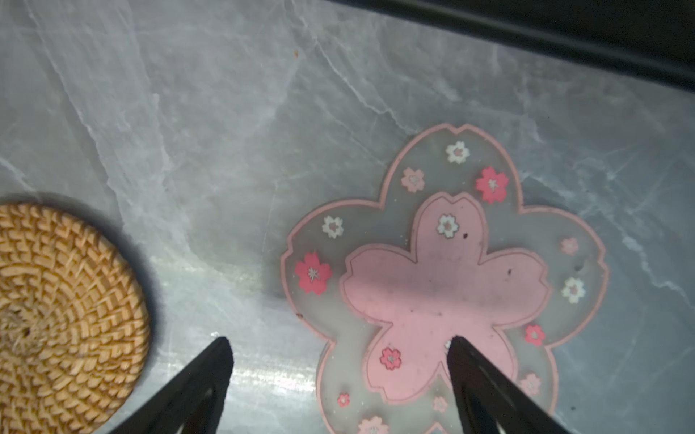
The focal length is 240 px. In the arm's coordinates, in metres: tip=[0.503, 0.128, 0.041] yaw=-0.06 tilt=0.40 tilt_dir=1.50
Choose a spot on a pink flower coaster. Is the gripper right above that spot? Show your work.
Pink flower coaster: pixel (425, 266)
Going straight down, the gripper lands at: (336, 317)
Error right in the image ≈ 0.043 m
Error up in the image ≈ 0.024 m
Image right, in the arm's axes = (cos(yaw), sin(yaw)) = (cos(-0.06), sin(-0.06)) = (0.998, -0.060)
Image up, in the arm's axes = (-sin(yaw), cos(yaw)) = (0.060, 0.998)
Move = error right * image right + error up * image up = 0.043 * (0.998, -0.060) + 0.024 * (0.060, 0.998) = (0.044, 0.021) m
Target = tip + move = (0.503, 0.128) + (0.044, 0.021) = (0.547, 0.149) m
Distance to move = sqrt(0.044^2 + 0.021^2) = 0.049 m
Lined up (within 0.02 m)? 0.049 >= 0.02, so no
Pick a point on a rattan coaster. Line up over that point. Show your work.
Rattan coaster: pixel (73, 311)
Going straight down, the gripper lands at: (336, 317)
Error right in the image ≈ -0.120 m
Error up in the image ≈ 0.006 m
Image right, in the arm's axes = (cos(yaw), sin(yaw)) = (cos(-0.06), sin(-0.06)) = (0.998, -0.060)
Image up, in the arm's axes = (-sin(yaw), cos(yaw)) = (0.060, 0.998)
Move = error right * image right + error up * image up = -0.120 * (0.998, -0.060) + 0.006 * (0.060, 0.998) = (-0.119, 0.013) m
Target = tip + move = (0.503, 0.128) + (-0.119, 0.013) = (0.384, 0.141) m
Distance to move = sqrt((-0.119)^2 + 0.013^2) = 0.120 m
Lined up already (within 0.02 m)? 0.120 >= 0.02, so no
